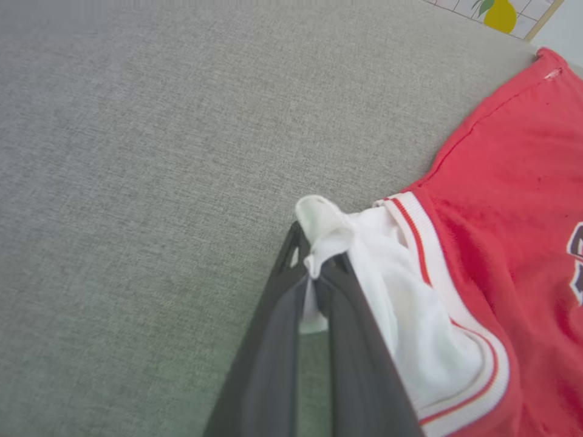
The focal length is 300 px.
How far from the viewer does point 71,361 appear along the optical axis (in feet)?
0.374

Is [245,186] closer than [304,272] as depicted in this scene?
No

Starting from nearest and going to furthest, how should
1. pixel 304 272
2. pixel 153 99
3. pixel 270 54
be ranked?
pixel 304 272 < pixel 153 99 < pixel 270 54

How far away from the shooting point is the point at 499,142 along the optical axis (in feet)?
0.622

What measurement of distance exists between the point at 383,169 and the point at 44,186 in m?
0.172

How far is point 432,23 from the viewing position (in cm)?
26.0

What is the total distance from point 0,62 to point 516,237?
12.43 inches

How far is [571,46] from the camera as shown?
0.793 metres

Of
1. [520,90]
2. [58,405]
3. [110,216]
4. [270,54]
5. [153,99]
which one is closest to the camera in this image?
[58,405]

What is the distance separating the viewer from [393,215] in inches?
5.52

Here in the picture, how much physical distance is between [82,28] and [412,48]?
0.784ft

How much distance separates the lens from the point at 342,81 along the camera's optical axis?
0.194 meters

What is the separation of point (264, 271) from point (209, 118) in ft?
0.303

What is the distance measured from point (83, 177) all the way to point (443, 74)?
0.814 feet

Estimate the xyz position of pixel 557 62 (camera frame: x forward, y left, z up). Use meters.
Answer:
(0.249, -0.246, 0.145)

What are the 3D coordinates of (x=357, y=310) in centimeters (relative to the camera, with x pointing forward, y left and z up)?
(7.0, -1.6, -2.2)

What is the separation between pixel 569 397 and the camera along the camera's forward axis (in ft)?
0.404

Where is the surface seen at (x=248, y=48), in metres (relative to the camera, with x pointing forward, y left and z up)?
(0.196, 0.030, 0.116)

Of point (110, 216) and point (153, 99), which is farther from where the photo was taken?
point (153, 99)

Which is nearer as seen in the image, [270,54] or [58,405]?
[58,405]

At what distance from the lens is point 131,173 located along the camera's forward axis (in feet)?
0.479

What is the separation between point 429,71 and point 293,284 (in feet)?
0.715

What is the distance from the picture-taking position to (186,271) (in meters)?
0.131
